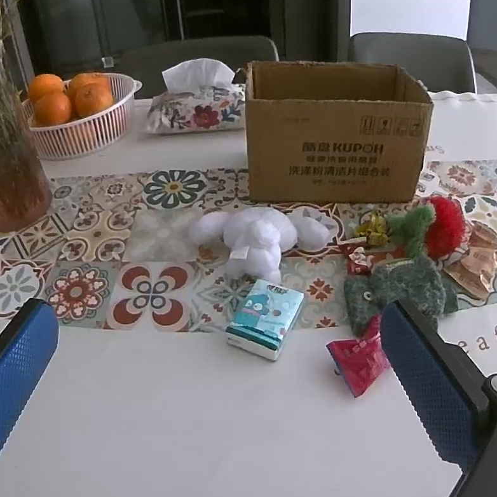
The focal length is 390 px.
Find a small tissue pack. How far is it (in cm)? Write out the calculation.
Position in the image: (265, 319)
Opposite edges: (238, 306), (290, 329)
Size in the image = √((290 - 238)² + (329 - 306)²) = 57 px
Physical size ≈ 5.5 cm
Distance from the camera = focal length · physical size / size in the image = 390 · 5.5 / 57 = 37.6 cm
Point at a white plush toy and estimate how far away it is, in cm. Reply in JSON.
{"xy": [255, 239], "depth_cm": 39.4}
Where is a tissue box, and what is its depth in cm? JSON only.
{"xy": [198, 103], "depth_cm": 68.8}
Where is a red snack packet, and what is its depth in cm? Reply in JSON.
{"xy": [357, 363], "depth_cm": 30.7}
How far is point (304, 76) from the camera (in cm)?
55.4
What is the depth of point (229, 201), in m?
0.55
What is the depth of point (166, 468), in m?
0.27
